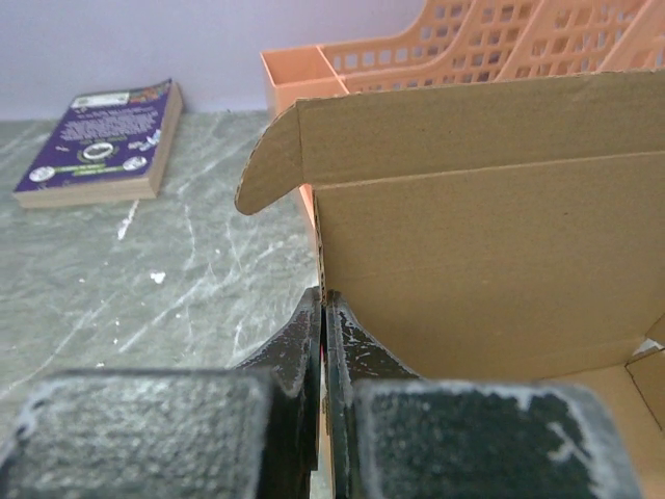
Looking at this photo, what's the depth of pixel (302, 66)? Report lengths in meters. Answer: 0.444 m
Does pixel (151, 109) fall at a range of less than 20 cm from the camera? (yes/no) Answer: No
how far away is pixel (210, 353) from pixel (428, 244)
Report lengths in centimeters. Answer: 19.6 cm
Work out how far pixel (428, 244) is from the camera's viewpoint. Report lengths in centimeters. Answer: 16.1 cm
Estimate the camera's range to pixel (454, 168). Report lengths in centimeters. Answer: 14.0 cm
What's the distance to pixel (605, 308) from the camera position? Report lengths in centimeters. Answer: 21.5 cm
